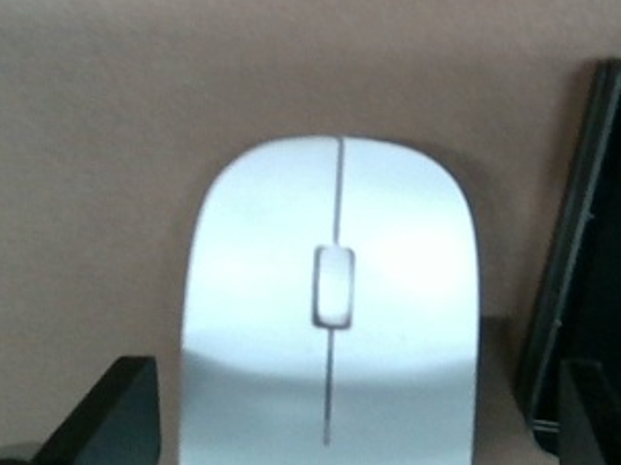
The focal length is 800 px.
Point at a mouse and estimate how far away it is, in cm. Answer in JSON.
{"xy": [330, 293], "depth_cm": 14.7}
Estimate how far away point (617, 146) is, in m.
0.153
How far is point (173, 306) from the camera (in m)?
0.170
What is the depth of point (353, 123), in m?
0.166
